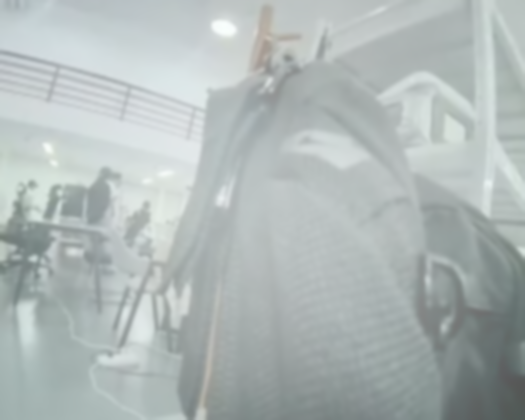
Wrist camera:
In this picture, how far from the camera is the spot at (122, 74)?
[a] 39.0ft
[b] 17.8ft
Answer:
[b]
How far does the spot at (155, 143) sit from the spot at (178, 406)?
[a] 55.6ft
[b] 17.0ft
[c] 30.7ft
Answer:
[b]
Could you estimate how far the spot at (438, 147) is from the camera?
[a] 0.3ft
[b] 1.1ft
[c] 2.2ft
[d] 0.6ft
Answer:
[c]
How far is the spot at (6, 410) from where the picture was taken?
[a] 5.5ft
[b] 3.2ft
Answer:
[b]
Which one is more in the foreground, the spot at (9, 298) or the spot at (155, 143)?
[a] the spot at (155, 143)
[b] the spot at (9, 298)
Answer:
[b]
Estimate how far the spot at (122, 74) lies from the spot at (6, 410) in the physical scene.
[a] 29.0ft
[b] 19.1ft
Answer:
[b]
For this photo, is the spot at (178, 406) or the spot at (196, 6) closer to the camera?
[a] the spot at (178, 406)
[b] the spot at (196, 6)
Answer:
[a]
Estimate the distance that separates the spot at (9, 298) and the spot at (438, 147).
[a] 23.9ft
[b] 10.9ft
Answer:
[b]
